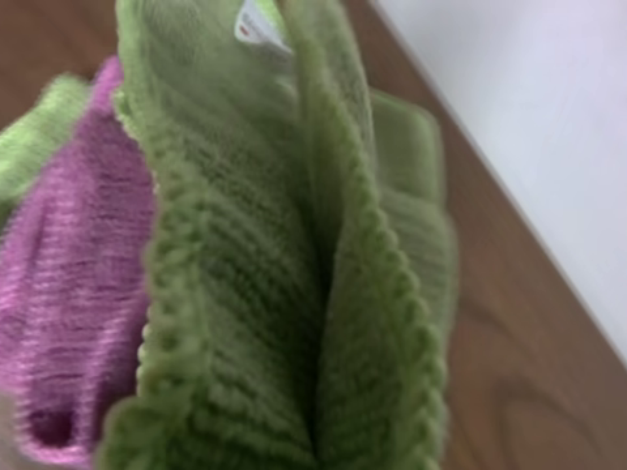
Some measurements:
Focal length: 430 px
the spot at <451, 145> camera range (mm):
274
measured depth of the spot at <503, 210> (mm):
292
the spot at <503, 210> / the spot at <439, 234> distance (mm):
63
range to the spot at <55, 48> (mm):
173
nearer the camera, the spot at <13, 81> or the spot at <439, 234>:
spot at <13, 81>
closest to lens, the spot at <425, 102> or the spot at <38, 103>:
spot at <38, 103>
